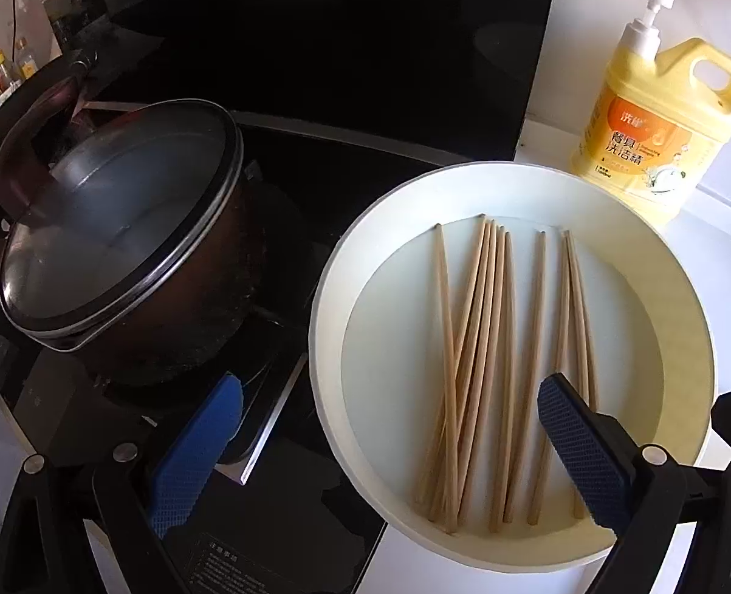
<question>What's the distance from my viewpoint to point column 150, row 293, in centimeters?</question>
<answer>14.7 cm</answer>
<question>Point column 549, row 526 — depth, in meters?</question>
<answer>0.191 m</answer>
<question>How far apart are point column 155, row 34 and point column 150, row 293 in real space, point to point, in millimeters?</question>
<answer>484 mm</answer>
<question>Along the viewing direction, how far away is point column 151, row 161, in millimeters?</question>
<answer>242 mm</answer>
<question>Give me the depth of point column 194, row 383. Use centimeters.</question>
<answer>23.3 cm</answer>
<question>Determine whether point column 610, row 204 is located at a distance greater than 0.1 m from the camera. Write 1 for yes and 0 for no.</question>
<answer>1</answer>
